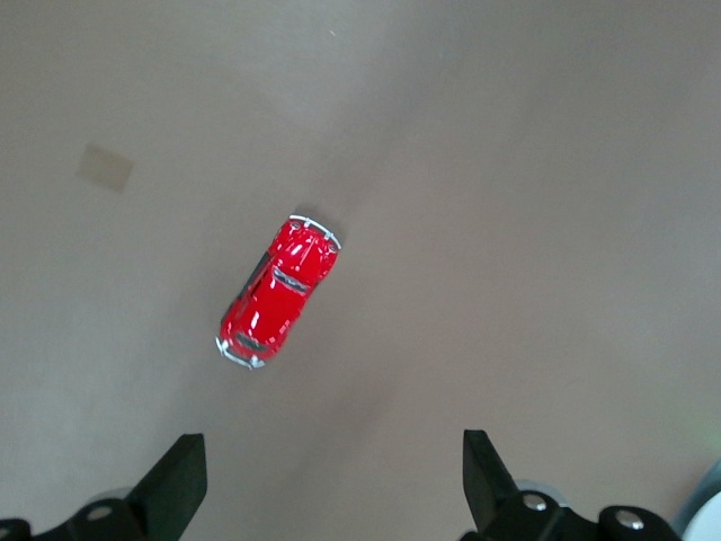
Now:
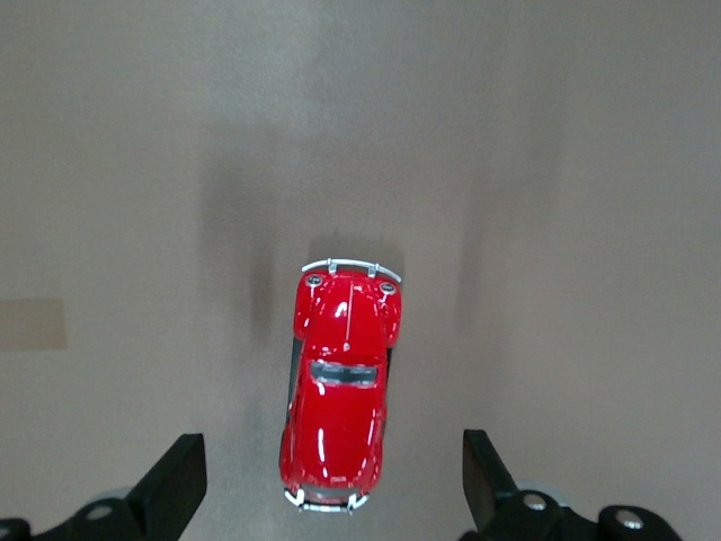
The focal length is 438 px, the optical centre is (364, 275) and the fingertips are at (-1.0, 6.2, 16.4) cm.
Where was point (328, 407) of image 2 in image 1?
[271, 296]
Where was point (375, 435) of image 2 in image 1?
[286, 328]
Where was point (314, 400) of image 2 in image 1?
[266, 289]
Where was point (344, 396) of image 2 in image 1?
[284, 293]
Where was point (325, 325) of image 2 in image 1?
[289, 252]
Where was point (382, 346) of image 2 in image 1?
[315, 278]
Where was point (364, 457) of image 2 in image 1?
[274, 336]
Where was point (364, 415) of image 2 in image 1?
[291, 307]
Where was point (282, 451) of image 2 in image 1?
[227, 312]
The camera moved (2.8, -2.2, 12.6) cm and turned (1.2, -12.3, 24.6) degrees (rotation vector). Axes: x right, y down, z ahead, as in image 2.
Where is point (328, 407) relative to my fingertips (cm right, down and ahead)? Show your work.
Same point in image 1: (271, 296)
Lens distortion: small
Without the rotation = (271, 296) rotated by (-1.2, 12.3, -24.6) degrees = (382, 321)
Disparity in y = 321 - 407 = -86 px
Pixels from centre = 321 - 275 = 46 px
Depth = (focal length * move down - pixels from centre * move ahead) / disparity = (438 * (-2.2) - 46 * 12.6) / (-86) = (-963.6 - 579.6) / (-86) = -1543.2 / (-86) = 17.9 cm
Right of the camera = (x - centre x) * depth / focal length = (328 - 364) * 17.9 / 438 = -1.5 cm
Down from the camera = (y - centre y) * depth / focal length = (407 - 275) * 17.9 / 438 = 5.4 cm
Offset = (right, down, depth) - fingertips = (-1.5, 5.4, 17.9) - (-1.0, 6.2, 16.4) = (-0.5, -0.8, 1.5) cm
Between the fingers? no
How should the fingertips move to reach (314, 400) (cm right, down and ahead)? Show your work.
Same point in image 1: (266, 289)
Lens distortion: small
Without the rotation = (266, 289) rotated by (-1.2, 12.3, -24.6) degrees = (375, 317)
Disparity in y = 317 - 400 = -83 px
Pixels from centre = 317 - 275 = 42 px
Depth = (focal length * move down - pixels from centre * move ahead) / disparity = (438 * (-2.2) - 42 * 12.6) / (-83) = (-963.6 - 529.2) / (-83) = -1492.8 / (-83) = 18.0 cm
Right of the camera = (x - centre x) * depth / focal length = (314 - 364) * 18.0 / 438 = -2.1 cm
Down from the camera = (y - centre y) * depth / focal length = (400 - 275) * 18.0 / 438 = 5.1 cm
Offset = (right, down, depth) - fingertips = (-2.1, 5.1, 18.0) - (-1.0, 6.2, 16.4) = (-1.1, -1.1, 1.6) cm
Between the fingers? no
